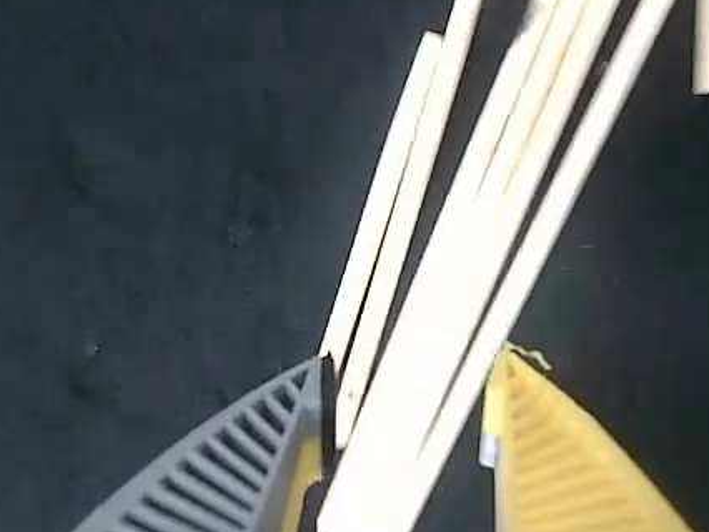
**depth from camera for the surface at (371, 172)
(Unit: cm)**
It's 17.7 centimeters away.

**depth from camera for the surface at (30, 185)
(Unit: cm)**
It's 19.0 centimeters away.

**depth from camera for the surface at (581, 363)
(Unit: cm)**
It's 18.2 centimeters away.

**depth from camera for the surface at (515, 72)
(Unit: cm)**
It's 16.5 centimeters away.

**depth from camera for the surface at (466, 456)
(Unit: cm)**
It's 19.3 centimeters away.

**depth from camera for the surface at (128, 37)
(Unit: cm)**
It's 17.7 centimeters away.

